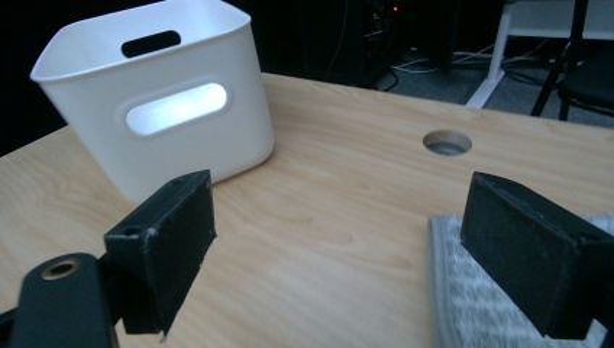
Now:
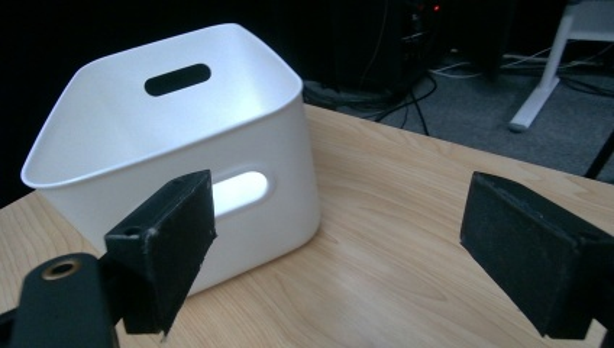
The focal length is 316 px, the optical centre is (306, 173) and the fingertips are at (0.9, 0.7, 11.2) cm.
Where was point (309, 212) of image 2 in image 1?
[263, 129]
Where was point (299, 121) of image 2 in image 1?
[247, 45]
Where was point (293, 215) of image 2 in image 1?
[249, 129]
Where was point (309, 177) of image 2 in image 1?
[260, 94]
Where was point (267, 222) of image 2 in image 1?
[228, 133]
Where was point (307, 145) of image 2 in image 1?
[256, 69]
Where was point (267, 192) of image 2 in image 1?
[226, 104]
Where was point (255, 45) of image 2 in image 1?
[215, 4]
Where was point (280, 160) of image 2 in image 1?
[234, 76]
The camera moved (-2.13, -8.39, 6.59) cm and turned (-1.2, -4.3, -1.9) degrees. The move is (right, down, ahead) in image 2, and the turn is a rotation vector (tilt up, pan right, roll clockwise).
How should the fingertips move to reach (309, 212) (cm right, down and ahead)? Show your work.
In image 1: (263, 129)
Lens distortion: small
Without the rotation = (263, 129) rotated by (1.2, 4.3, 1.9) degrees = (288, 122)
Parallax in y = 122 − 212 = -90 px
Pixels from centre = 122 − 173 = -51 px
Depth = (focal length × move down − pixels from centre × move ahead) / parallax = (316 × (-8.39) − (-51) × 6.59) / (-90) = (-2651.24 − (-336.09)) / (-90) = -2315.15 / (-90) = 25.7 cm
Right of the camera = (x − centre x) × depth / focal length = (309 − 306) × 25.7 / 316 = 0.2 cm
Down from the camera = (y − centre y) × depth / focal length = (212 − 173) × 25.7 / 316 = 3.2 cm
Offset = (right, down, depth) − fingertips = (0.2, 3.2, 25.7) − (0.9, 0.7, 11.2) = (-0.7, 2.5, 14.5) cm
Is that point where the fingertips would close? no
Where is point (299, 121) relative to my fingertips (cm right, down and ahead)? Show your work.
In image 1: (247, 45)
Lens distortion: small
Without the rotation = (247, 45) rotated by (1.2, 4.3, 1.9) degrees = (275, 37)
Parallax in y = 37 − 121 = -84 px
Pixels from centre = 37 − 173 = -136 px
Depth = (focal length × move down − pixels from centre × move ahead) / parallax = (316 × (-8.39) − (-136) × 6.59) / (-84) = (-2651.24 − (-896.24)) / (-84) = -1755 / (-84) = 20.9 cm
Right of the camera = (x − centre x) × depth / focal length = (299 − 306) × 20.9 / 316 = -0.5 cm
Down from the camera = (y − centre y) × depth / focal length = (121 − 173) × 20.9 / 316 = -3.4 cm
Offset = (right, down, depth) − fingertips = (-0.5, -3.4, 20.9) − (0.9, 0.7, 11.2) = (-1.4, -4.1, 9.7) cm
Is that point where the fingertips would close? no
